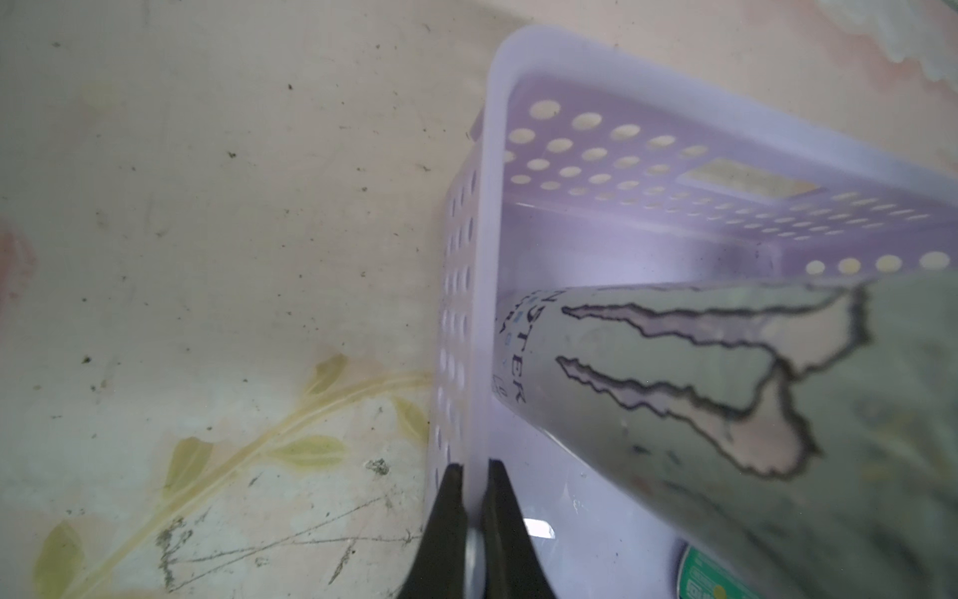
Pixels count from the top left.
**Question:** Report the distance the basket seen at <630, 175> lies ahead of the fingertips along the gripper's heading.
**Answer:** 8.4 centimetres

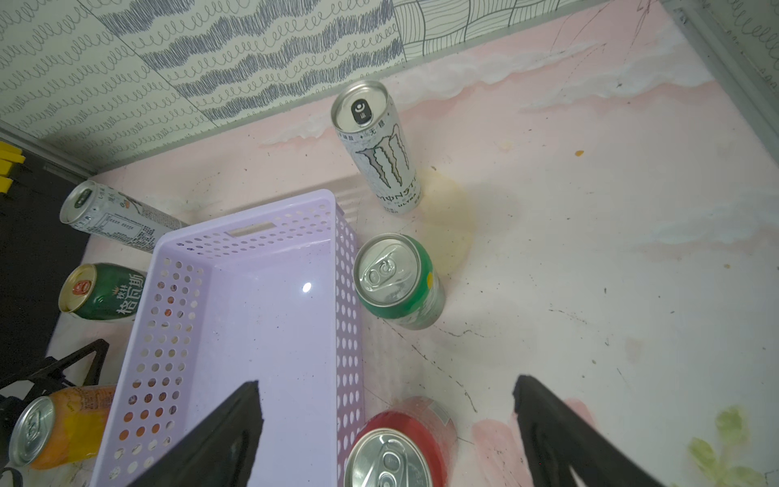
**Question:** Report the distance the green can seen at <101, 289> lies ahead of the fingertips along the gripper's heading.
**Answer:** 19.1 centimetres

